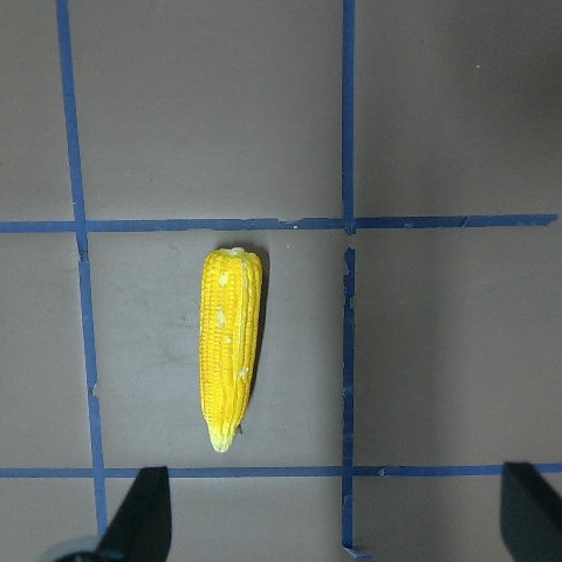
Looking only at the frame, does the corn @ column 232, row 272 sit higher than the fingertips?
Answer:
Yes.
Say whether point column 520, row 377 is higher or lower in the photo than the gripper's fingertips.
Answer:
Point column 520, row 377 is higher in the photo.
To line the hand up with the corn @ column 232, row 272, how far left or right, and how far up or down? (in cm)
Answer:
Roughly 6.0 cm left and 3.5 cm up.
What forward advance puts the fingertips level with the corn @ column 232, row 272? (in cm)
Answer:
30.2 cm forward.
